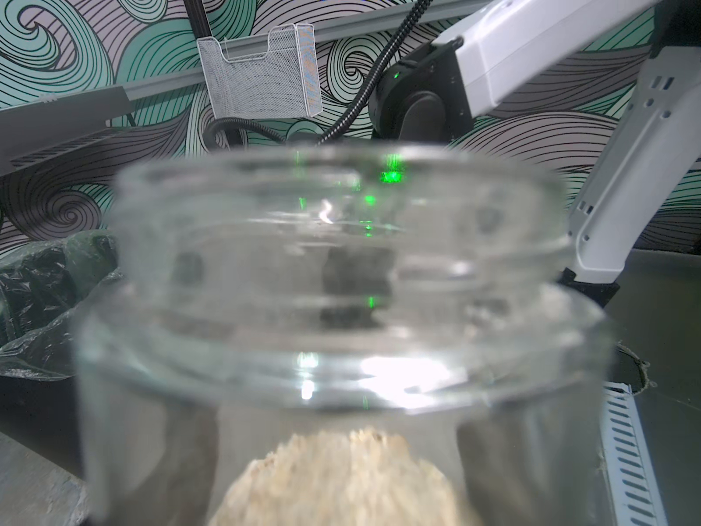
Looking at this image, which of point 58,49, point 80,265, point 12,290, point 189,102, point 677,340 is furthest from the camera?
point 189,102

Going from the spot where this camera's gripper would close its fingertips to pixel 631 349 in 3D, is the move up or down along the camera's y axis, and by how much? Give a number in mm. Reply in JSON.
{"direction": "down", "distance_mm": 61}

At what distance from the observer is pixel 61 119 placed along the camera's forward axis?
1.235 ft

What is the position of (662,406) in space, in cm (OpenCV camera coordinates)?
(37.0, 16.0, 37.7)

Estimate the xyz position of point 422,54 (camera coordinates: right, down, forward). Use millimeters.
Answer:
(53, -146, 229)

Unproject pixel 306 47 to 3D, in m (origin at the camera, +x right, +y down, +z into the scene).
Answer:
(-0.089, -0.396, 0.584)

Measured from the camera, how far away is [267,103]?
661mm

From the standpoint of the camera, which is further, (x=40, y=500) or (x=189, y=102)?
(x=189, y=102)

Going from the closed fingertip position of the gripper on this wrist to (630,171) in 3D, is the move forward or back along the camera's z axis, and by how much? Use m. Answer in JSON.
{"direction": "forward", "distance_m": 0.196}

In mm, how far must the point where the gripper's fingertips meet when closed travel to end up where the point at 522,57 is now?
253

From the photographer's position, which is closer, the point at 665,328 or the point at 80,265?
the point at 80,265

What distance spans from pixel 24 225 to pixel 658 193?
85.7cm

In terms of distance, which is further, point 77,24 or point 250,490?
point 77,24

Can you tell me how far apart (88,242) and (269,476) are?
41.8 centimetres

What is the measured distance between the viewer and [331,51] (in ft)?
2.058

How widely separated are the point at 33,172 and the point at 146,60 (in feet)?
1.018

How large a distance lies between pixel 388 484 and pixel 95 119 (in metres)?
0.609

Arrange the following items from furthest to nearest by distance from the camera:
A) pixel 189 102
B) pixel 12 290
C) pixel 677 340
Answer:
pixel 189 102, pixel 677 340, pixel 12 290

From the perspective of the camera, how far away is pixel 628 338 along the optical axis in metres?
0.452

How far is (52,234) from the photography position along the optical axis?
0.498 meters

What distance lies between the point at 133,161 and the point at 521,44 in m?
0.710

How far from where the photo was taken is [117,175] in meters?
0.584

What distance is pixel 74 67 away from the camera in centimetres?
49.5

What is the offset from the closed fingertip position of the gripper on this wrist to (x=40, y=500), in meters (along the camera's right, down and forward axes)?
(-0.398, 0.238, 0.254)

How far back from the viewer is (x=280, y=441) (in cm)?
35.1

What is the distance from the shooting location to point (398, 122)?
0.233 m

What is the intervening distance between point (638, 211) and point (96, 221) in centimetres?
83.2
